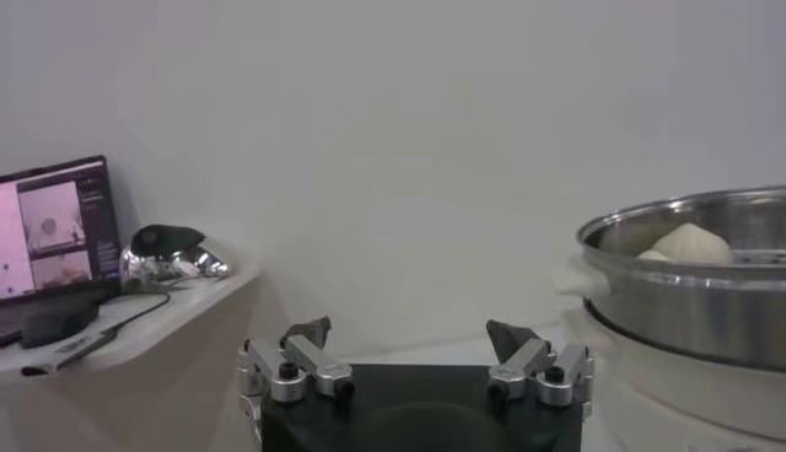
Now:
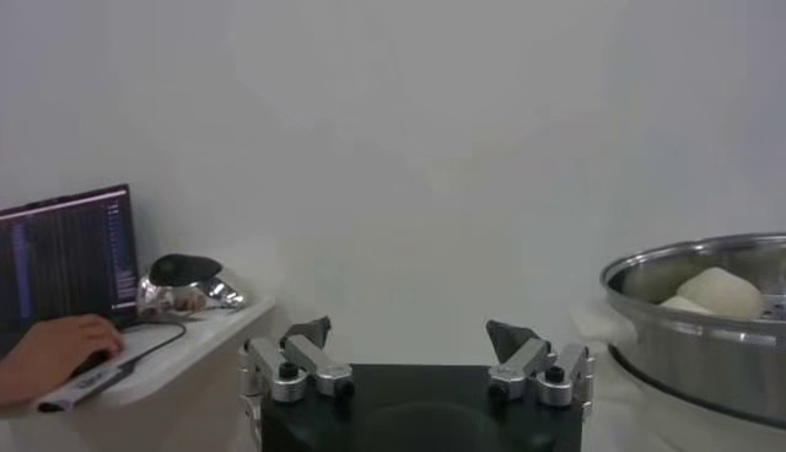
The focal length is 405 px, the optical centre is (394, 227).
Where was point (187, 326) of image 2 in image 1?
[171, 294]
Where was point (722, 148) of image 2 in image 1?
[701, 109]
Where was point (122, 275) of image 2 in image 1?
[103, 247]
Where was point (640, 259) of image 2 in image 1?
[616, 218]
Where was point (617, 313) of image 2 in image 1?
[591, 268]
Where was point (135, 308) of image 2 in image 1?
[118, 279]
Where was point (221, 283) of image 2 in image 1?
[205, 252]
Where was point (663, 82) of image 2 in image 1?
[645, 43]
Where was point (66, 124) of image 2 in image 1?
[35, 92]
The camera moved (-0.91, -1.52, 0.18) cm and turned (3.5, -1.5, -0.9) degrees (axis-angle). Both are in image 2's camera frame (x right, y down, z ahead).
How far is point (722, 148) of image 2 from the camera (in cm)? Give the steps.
In image 1: (701, 109)
Lens distortion: small
Corrected for the turn = (701, 109) rotated by (-3.5, 1.5, 0.9) degrees = (715, 138)
Shift in y = 138 - 148 = -10 px
Pixels from centre = 138 - 227 = -89 px
Depth = (focal length × move down - pixels from centre × move ahead) / shift = (405 × (-1.52) - (-89) × 0.18) / (-10) = (-615.6 - (-16.02)) / (-10) = -599.58 / (-10) = 60.0 cm
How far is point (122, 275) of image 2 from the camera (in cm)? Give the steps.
In image 1: (103, 247)
Lens distortion: small
Corrected for the turn = (103, 247) rotated by (-3.5, 1.5, 0.9) degrees = (117, 267)
Shift in y = 267 - 275 = -8 px, too small to triangulate
Depth by eye ≈ 72.2 cm
